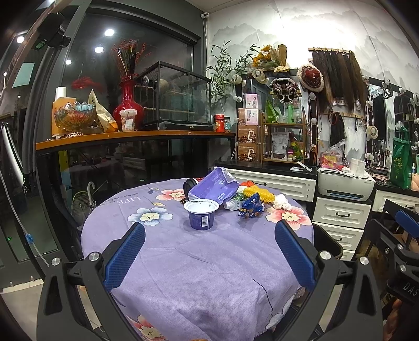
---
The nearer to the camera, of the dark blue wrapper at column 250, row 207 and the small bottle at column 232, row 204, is the dark blue wrapper.
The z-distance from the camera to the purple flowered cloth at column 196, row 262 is 27.3 centimeters.
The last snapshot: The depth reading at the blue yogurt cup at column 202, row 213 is 37.4 centimeters.
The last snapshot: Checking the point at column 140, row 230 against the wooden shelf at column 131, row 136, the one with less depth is the point at column 140, row 230.
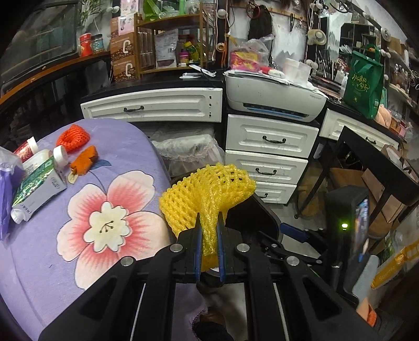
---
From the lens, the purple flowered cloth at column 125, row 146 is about 24.8 centimeters away.
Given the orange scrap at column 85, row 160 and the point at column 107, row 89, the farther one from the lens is the point at column 107, row 89.
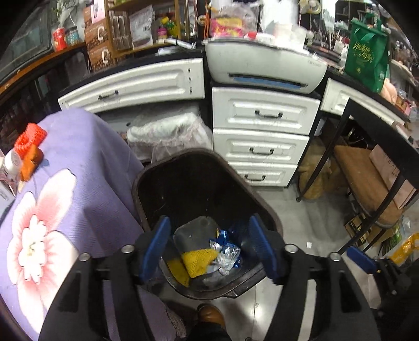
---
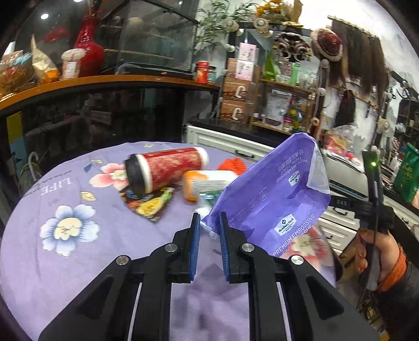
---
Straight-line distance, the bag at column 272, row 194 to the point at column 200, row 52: 142.2 centimeters.
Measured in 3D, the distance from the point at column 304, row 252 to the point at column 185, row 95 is 142.3 centimeters.
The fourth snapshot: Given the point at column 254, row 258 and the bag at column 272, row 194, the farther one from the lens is the bag at column 272, row 194.
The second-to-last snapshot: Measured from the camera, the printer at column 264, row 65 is 37.3 centimeters away.
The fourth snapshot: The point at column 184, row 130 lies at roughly 142.6 centimeters from the camera.
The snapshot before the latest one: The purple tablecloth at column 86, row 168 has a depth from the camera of 11.5 centimeters.
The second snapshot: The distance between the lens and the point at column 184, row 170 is 75.5 centimeters.
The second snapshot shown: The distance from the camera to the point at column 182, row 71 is 64.6 centimeters.
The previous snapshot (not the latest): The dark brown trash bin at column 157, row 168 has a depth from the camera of 34.3 centimeters.
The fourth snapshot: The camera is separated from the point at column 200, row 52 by 107.1 centimeters.
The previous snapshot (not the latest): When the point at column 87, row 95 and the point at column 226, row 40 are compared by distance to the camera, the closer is the point at column 226, row 40.
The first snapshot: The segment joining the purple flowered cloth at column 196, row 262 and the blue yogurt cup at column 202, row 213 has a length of 12.5 centimeters.
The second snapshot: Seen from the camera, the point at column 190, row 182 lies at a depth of 14.3 centimeters.
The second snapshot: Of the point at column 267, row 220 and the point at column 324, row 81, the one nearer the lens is the point at column 267, row 220.
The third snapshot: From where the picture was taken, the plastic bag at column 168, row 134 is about 58.6 centimeters away.
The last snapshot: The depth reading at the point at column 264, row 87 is 90.5 centimeters.
